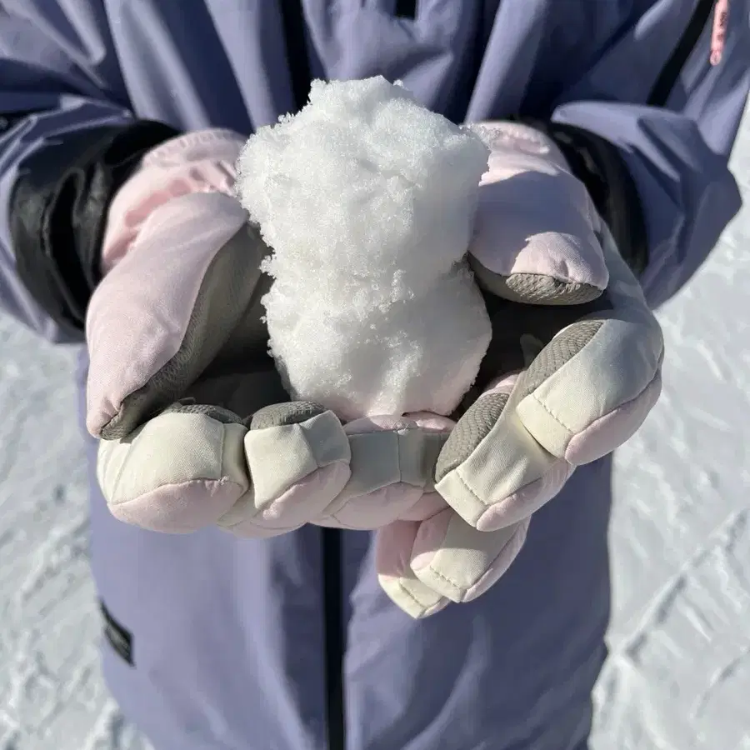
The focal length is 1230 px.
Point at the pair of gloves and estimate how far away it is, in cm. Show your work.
Position in the image: (370, 468)
Endpoints: (91, 368), (657, 385)
Size in the image = √((657 − 91)² + (385 − 368)²) = 566 px
Real size ≈ 22.3 cm
Depth = focal length × real size / size in the image = 1230 × 22.3 / 566 = 48.5 cm
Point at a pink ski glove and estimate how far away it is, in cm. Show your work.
Position in the image: (529, 377)
Endpoints: (462, 600), (582, 187)
Size in the image = √((582 − 462)² + (600 − 187)²) = 430 px
Real size ≈ 17.0 cm
Depth = focal length × real size / size in the image = 1230 × 17.0 / 430 = 48.6 cm
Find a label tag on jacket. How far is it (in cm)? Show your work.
Position in the image: (117, 636)
Endpoints: (99, 602), (132, 665)
Size in the image = √((132 − 99)² + (665 − 602)²) = 71 px
Real size ≈ 4.1 cm
Depth = focal length × real size / size in the image = 1230 × 4.1 / 71 = 71.0 cm
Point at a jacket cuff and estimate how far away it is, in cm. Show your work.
Position in the image: (72, 212)
Endpoints: (37, 302), (107, 126)
Size in the image = √((107 − 37)² + (302 − 126)²) = 189 px
Real size ≈ 9.0 cm
Depth = focal length × real size / size in the image = 1230 × 9.0 / 189 = 58.6 cm
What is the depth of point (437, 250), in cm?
48.6
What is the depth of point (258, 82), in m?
0.60
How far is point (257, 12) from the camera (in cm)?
58.4
